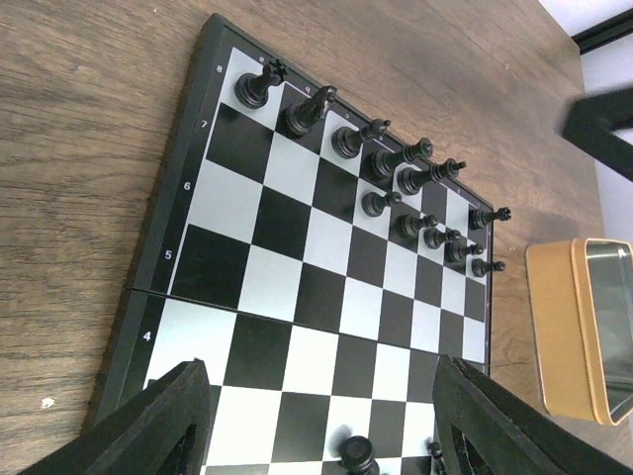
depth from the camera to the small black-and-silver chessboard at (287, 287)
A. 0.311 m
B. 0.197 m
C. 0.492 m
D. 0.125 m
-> B
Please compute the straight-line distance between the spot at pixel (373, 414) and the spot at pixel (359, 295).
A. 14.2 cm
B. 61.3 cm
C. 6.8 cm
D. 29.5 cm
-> C
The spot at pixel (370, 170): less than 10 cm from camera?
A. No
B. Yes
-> A
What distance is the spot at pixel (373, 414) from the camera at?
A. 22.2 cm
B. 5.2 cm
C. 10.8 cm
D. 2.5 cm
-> A
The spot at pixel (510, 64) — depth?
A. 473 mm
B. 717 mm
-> A
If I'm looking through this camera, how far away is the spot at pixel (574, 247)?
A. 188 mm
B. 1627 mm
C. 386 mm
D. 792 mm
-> C
